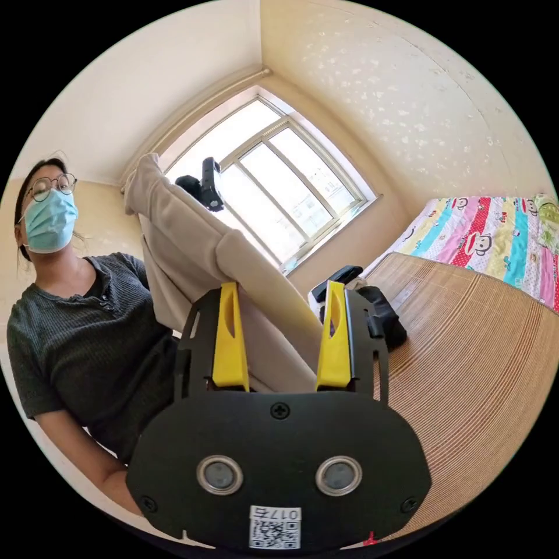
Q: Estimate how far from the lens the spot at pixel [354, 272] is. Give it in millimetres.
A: From the lens, the spot at pixel [354, 272] is about 873 millimetres away.
